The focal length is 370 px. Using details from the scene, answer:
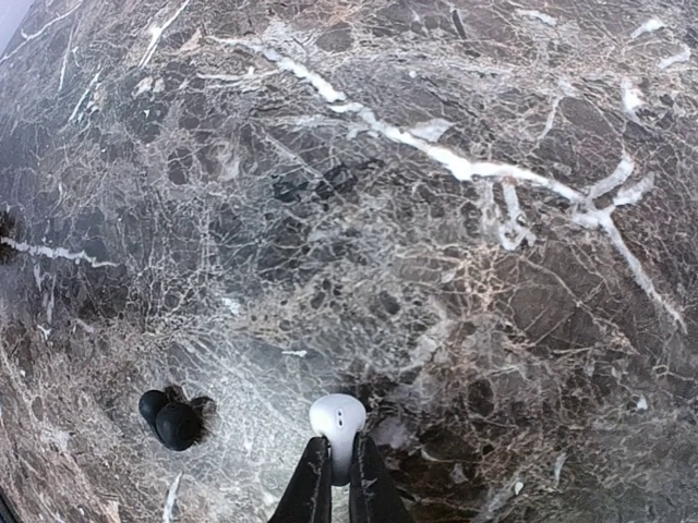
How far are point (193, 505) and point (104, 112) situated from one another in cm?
21.0

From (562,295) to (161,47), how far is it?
0.733ft

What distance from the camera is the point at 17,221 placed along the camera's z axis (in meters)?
0.201

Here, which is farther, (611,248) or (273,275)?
(273,275)

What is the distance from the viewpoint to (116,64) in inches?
7.32

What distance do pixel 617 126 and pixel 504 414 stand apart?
99 millimetres

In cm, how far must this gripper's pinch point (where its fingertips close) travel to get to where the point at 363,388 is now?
2.2

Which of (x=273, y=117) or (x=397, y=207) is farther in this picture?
(x=273, y=117)

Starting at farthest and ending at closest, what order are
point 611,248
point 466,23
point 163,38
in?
point 163,38
point 466,23
point 611,248

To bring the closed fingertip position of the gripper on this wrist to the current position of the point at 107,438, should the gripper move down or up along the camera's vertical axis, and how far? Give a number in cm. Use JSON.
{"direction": "down", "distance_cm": 3.2}

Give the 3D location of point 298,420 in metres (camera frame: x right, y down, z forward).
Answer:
(-0.013, 0.051, 0.113)

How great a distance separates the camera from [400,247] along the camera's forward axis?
11.2 centimetres

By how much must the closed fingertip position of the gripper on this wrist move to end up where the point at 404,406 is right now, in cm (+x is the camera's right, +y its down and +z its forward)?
(1.9, -0.9, 1.0)

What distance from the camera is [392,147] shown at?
11.8 cm

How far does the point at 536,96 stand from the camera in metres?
0.104

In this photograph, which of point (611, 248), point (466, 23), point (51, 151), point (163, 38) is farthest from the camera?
point (51, 151)

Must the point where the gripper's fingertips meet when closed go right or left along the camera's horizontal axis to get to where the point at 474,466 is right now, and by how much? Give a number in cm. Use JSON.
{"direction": "right", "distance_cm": 4.0}

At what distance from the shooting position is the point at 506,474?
3.55 inches

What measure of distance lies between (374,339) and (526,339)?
0.147ft

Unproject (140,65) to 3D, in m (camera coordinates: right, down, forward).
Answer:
(-0.115, -0.114, 0.175)

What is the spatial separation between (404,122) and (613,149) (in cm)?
7.1

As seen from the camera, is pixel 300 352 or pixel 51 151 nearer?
pixel 300 352

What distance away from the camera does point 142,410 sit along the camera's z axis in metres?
0.121

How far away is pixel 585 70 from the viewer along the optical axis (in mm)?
99

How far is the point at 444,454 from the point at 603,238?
0.080m

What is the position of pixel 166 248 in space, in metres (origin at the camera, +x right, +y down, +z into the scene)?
(-0.071, -0.005, 0.142)

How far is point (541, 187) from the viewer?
100mm
